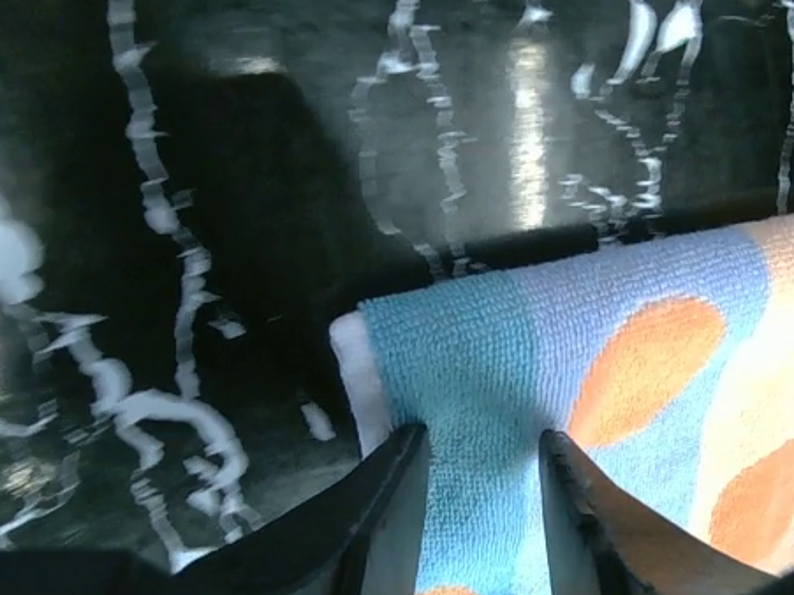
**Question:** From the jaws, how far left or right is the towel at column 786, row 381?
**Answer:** The horizontal offset in the image from the tool tip to the towel is 8 cm right.

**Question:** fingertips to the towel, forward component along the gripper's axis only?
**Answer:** Along where the gripper points, the separation between its tips and the towel is 4 cm.

